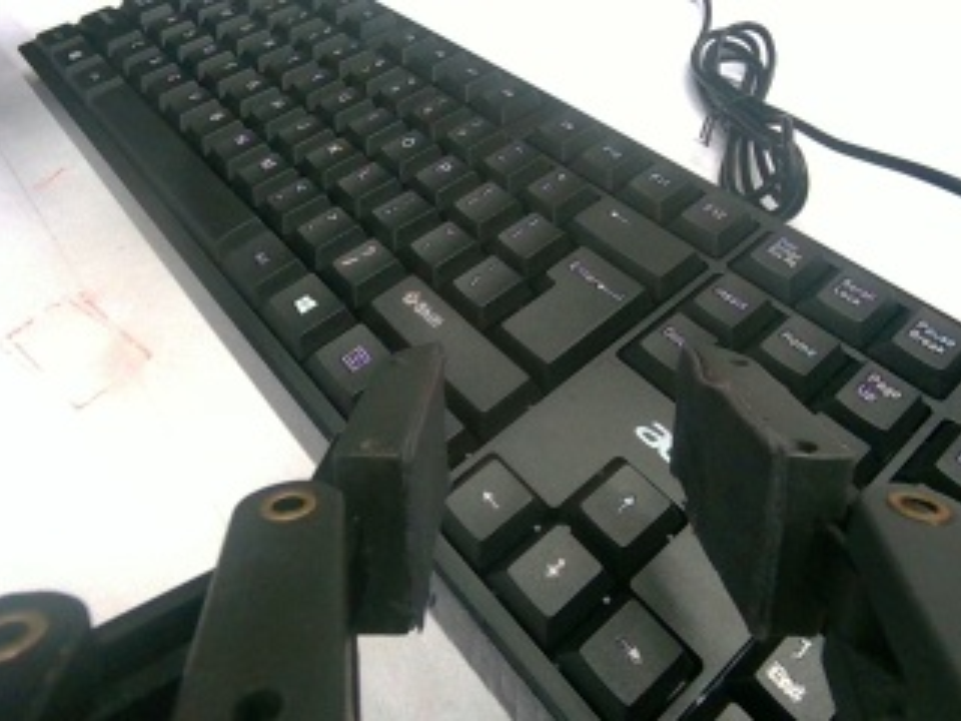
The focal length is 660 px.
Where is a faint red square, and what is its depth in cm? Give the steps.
Pixel: (73, 346)
Edges: (48, 383), (104, 317)
Apparent size = √((104 − 48)² + (383 − 317)²) = 87 px
Real size ≈ 2.4 cm
Depth = focal length × real size / apparent size = 660 × 2.4 / 87 = 18.2 cm
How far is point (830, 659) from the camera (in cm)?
7.1
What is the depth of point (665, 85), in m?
0.258
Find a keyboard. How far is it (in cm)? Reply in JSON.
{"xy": [394, 205], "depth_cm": 18.5}
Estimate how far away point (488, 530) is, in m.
0.126
